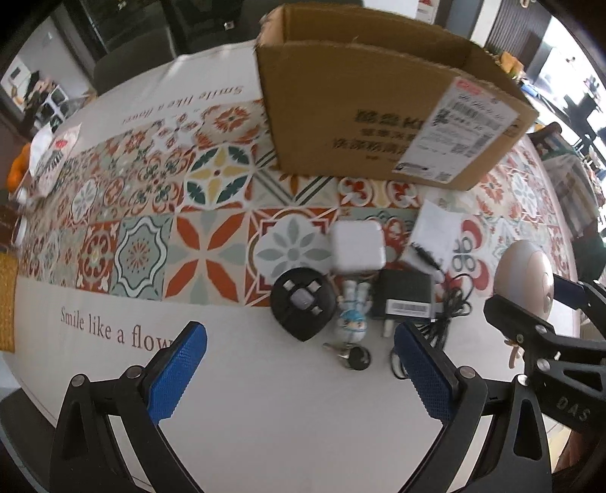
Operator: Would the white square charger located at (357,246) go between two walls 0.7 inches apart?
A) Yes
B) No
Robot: B
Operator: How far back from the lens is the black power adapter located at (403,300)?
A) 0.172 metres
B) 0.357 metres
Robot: A
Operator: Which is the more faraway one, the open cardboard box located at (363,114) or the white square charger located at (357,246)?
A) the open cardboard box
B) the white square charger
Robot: B
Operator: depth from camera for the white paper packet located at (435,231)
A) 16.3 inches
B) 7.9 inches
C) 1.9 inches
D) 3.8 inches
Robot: B
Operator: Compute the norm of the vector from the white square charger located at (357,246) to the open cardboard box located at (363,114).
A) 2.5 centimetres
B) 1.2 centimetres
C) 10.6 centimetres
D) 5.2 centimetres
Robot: C
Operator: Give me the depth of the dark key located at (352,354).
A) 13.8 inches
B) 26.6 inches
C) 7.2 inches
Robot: C
